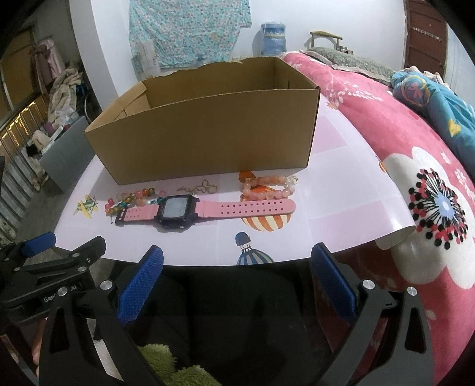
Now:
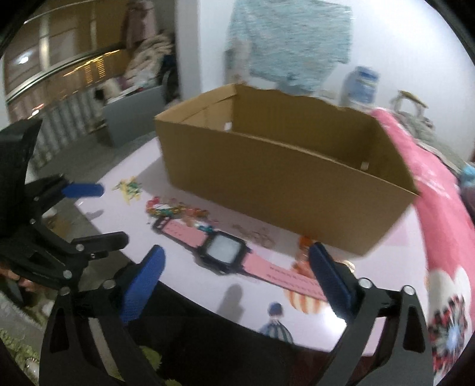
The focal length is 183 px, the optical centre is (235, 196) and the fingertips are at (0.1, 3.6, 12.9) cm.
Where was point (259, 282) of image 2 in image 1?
[217, 222]
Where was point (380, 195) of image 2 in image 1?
[282, 104]
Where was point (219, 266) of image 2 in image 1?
[177, 223]
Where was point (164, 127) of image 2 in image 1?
[94, 135]
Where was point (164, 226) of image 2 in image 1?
[124, 216]
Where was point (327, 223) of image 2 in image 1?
[253, 149]
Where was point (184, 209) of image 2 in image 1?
[134, 195]
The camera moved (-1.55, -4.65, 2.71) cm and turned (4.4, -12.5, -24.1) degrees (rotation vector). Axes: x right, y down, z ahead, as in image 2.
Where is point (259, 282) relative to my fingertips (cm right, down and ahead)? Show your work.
In image 1: (217, 222)
Lens distortion: too large to triangulate
Depth ≈ 17.3 cm
Right of the camera ≈ 2.5 cm
Down from the camera ≈ 8.9 cm
Offset = (right, down, depth) − fingertips = (2.5, 8.9, 17.3) − (0.1, 3.6, 12.9) = (2.4, 5.3, 4.4) cm
Would the fingertips close on that exact spot? no
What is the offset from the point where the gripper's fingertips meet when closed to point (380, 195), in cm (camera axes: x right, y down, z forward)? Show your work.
In image 1: (282, 104)
Lens distortion: too large to triangulate
Depth ≈ 12.3 cm
Right of the camera ≈ 12.7 cm
Down from the camera ≈ 0.0 cm
Offset = (right, down, depth) − fingertips = (12.7, 0.0, 12.3) − (0.1, 3.6, 12.9) = (12.6, -3.6, -0.6) cm
Would the fingertips close on that exact spot? no
